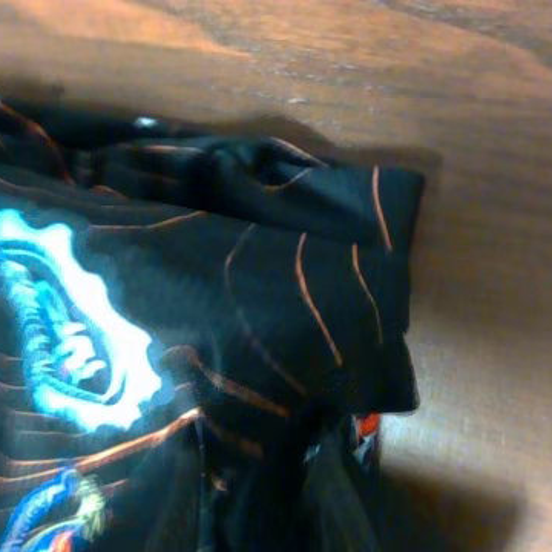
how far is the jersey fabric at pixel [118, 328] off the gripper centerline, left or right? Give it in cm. left 3.4 centimetres
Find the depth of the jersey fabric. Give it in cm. around 12.2 centimetres
